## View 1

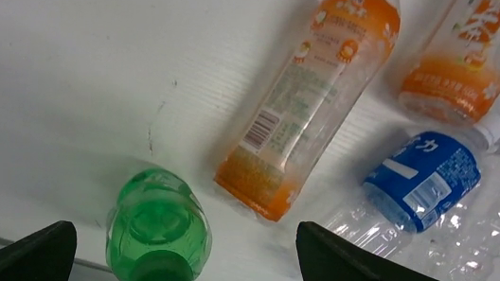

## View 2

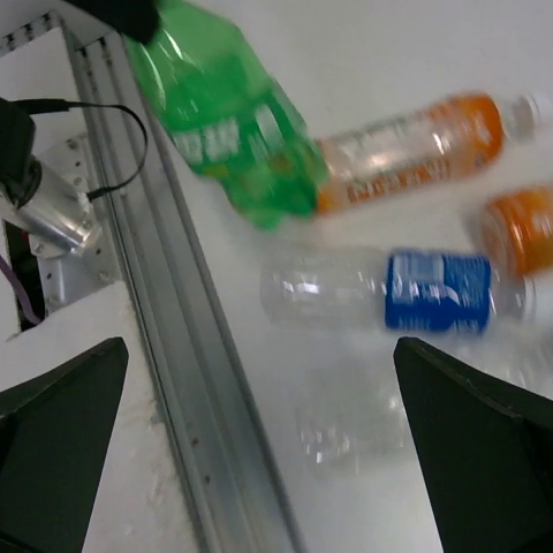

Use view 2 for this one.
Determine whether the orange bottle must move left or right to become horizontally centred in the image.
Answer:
Left
